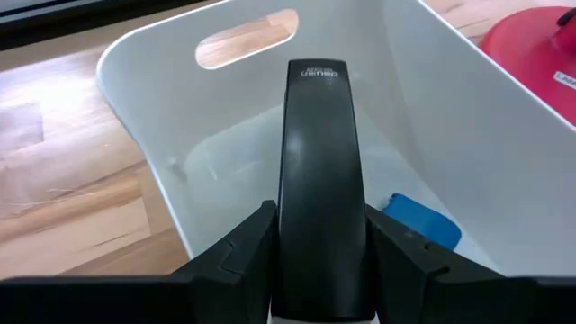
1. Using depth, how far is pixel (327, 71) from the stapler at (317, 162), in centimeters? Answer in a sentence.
Pixel (327, 71) and the stapler at (317, 162) are 4.8 cm apart.
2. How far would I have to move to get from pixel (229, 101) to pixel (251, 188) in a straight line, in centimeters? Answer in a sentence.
The straight-line distance between pixel (229, 101) and pixel (251, 188) is 5.2 cm.
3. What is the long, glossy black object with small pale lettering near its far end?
It looks like a black stapler.
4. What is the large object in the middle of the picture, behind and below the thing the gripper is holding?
It is a white plastic bin with a handle slot cut in its side.
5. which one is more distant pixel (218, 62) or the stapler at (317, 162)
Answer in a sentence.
When pixel (218, 62) and the stapler at (317, 162) are compared by camera distance, the farther is pixel (218, 62).
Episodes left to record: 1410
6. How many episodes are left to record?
There are 1410 episodes left to record.
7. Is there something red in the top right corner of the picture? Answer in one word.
Yes
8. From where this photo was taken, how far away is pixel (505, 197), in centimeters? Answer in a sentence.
From where the picture was taken, pixel (505, 197) is about 13.1 cm away.
